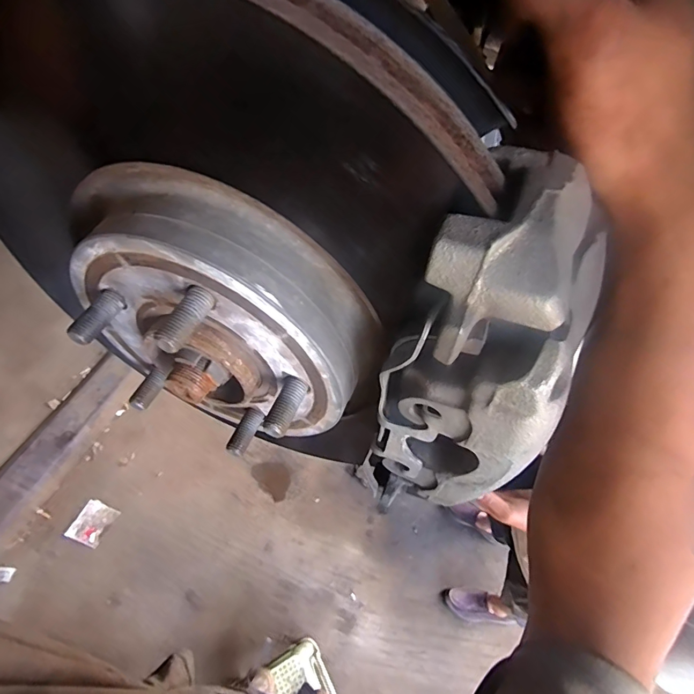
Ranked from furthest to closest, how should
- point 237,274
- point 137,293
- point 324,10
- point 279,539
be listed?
point 279,539
point 137,293
point 237,274
point 324,10

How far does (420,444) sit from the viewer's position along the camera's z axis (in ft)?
0.743

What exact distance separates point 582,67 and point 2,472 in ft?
8.728

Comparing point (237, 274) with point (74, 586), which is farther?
point (74, 586)

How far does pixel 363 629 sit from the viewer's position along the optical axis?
1731 millimetres

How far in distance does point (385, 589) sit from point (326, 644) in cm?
31.8

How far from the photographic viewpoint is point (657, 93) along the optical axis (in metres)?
0.142

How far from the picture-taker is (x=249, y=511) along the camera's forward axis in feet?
6.436

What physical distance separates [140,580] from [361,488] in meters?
1.037

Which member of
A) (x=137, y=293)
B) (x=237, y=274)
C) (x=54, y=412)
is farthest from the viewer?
(x=54, y=412)

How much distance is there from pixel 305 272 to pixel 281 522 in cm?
196.9

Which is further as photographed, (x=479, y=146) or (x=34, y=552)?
(x=34, y=552)

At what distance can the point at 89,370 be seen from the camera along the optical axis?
2.433 meters

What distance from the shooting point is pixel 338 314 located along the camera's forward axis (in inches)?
7.60

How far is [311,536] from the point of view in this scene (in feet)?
6.312

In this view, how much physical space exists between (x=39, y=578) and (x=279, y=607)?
103.9cm

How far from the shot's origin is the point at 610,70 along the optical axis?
0.139m

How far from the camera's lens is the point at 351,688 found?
63.56 inches

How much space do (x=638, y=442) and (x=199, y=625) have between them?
6.519 ft

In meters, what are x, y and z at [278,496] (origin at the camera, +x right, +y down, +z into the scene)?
(-0.327, 0.709, 2.017)

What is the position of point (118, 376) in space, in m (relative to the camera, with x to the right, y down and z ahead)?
(-1.258, 0.161, 2.338)

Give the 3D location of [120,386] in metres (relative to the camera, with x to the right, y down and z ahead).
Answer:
(-1.227, 0.216, 2.301)
